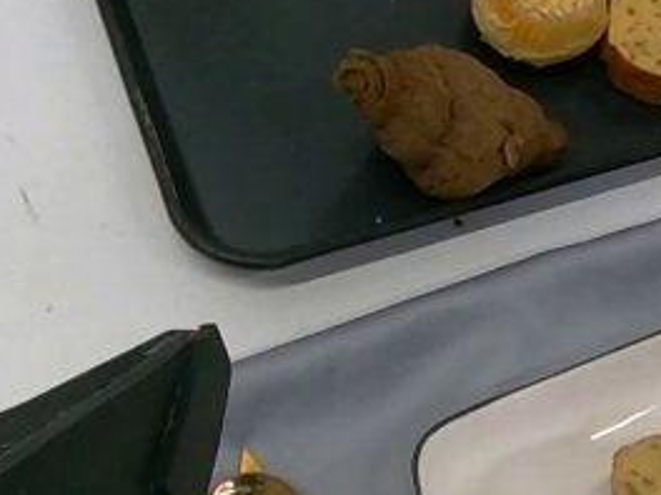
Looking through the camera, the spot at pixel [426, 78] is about 39.6 cm away.
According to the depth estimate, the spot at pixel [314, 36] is 48.2 cm from the camera.
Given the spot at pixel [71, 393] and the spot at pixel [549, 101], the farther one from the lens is the spot at pixel [549, 101].
